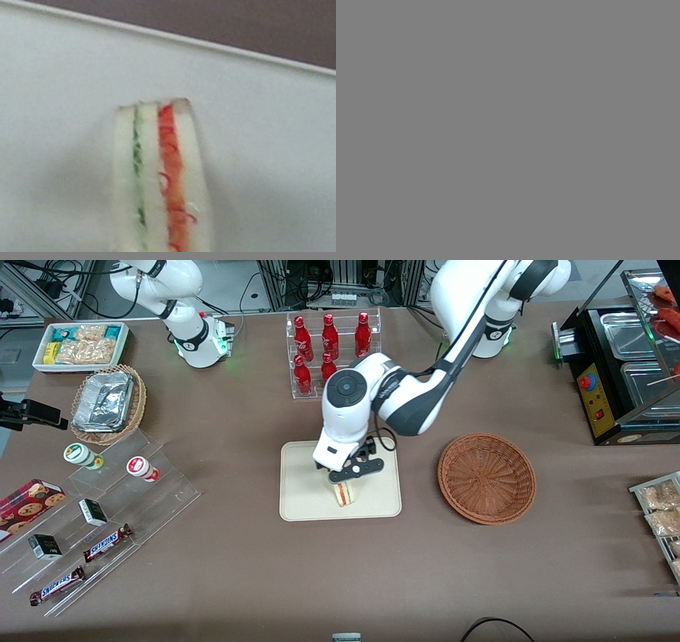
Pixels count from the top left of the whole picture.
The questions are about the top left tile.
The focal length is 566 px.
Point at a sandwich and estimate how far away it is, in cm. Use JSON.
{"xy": [159, 222], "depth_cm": 30.8}
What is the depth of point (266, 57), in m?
0.359
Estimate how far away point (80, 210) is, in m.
0.373
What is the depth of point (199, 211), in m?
0.318
